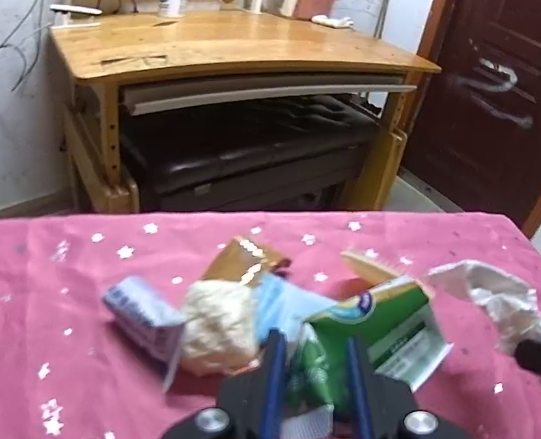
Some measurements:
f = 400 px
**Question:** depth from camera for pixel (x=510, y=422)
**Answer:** Estimated at 21 centimeters.

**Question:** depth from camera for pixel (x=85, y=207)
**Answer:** Estimated at 138 centimeters.

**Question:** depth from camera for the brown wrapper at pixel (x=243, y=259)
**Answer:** Estimated at 28 centimeters.

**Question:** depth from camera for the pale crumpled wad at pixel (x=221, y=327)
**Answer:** Estimated at 21 centimeters.

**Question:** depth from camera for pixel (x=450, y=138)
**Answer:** Estimated at 181 centimeters.

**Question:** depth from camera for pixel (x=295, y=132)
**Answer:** Estimated at 118 centimeters.

